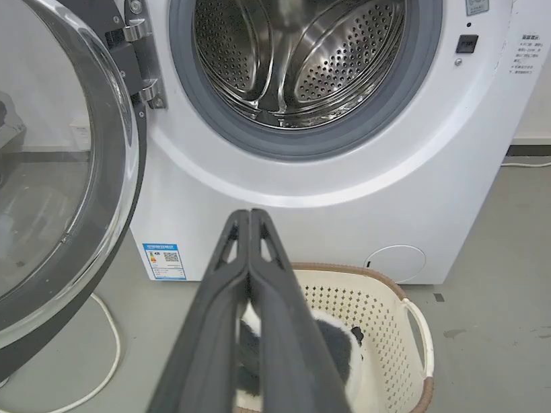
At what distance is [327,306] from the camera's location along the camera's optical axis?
60.2 centimetres

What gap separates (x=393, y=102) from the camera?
46.3 centimetres

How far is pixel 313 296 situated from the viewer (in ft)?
1.93

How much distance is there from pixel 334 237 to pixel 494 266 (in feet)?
1.42

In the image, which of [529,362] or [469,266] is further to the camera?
[469,266]

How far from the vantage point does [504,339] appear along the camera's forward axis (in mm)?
627

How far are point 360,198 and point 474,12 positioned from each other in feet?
0.94

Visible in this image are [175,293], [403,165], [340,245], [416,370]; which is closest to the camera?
[416,370]

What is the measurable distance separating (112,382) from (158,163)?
1.299ft

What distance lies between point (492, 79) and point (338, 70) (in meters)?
0.20

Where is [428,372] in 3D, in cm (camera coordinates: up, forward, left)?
(-20.8, 41.7, -19.0)

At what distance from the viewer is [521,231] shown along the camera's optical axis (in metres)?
0.85

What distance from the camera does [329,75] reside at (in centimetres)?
46.8

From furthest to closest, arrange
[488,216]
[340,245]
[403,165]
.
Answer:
[488,216] > [340,245] > [403,165]

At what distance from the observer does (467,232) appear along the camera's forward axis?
590 millimetres

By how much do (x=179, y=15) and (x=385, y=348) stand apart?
0.58m

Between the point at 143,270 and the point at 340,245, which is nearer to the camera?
the point at 340,245

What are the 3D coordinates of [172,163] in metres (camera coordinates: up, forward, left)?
(0.068, 0.510, 0.162)

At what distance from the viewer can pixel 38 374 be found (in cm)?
57.4

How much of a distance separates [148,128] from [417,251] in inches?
20.27

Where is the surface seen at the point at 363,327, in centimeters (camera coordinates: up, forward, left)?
(-21.3, 58.9, -15.4)

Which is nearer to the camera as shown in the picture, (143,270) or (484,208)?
(143,270)

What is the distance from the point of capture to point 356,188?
21.50 inches
